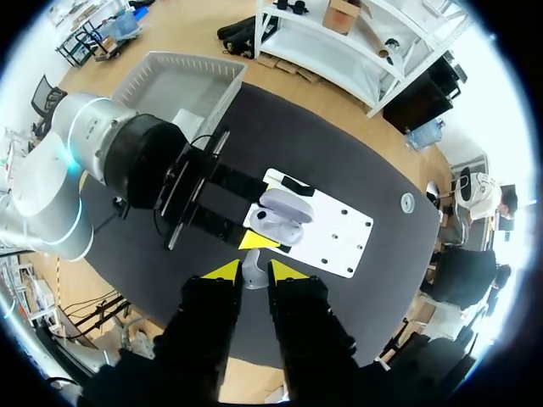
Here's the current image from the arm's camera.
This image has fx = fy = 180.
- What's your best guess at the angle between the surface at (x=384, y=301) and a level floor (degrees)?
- 0 degrees.
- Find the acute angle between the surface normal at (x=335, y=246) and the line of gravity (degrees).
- 0 degrees.
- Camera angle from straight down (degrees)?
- 9 degrees.
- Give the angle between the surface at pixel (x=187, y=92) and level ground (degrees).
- 1 degree.
